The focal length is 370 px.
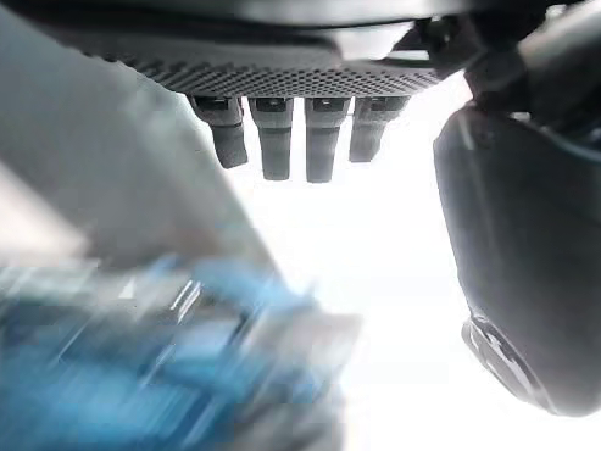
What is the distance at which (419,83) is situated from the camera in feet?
0.240

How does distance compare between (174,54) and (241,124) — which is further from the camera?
(241,124)

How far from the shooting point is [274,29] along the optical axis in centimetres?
5.4

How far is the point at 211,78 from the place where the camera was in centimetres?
7.4

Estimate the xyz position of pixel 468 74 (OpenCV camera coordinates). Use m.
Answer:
(0.027, -0.024, 0.057)

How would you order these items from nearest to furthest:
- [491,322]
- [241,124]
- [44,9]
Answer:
[44,9] → [491,322] → [241,124]

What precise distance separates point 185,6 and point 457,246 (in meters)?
0.065

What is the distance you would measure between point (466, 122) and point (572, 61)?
0.053ft

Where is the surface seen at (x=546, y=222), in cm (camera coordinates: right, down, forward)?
(3.8, 0.0, 5.5)

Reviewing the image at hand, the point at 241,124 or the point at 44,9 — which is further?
the point at 241,124

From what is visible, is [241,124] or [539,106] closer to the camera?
[539,106]

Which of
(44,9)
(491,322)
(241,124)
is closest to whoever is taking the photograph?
(44,9)

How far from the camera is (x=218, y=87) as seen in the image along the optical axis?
0.261 ft

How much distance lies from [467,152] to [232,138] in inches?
4.16

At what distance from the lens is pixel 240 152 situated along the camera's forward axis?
164 millimetres

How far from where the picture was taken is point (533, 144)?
0.172 feet

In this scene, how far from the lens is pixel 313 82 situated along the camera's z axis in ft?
0.241

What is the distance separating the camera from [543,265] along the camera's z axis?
5.9cm

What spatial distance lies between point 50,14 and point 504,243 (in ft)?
0.257

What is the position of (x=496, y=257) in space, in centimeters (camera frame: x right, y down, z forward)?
(3.6, 0.6, 6.7)

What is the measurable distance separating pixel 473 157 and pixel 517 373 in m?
0.051

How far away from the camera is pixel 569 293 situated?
0.058 m
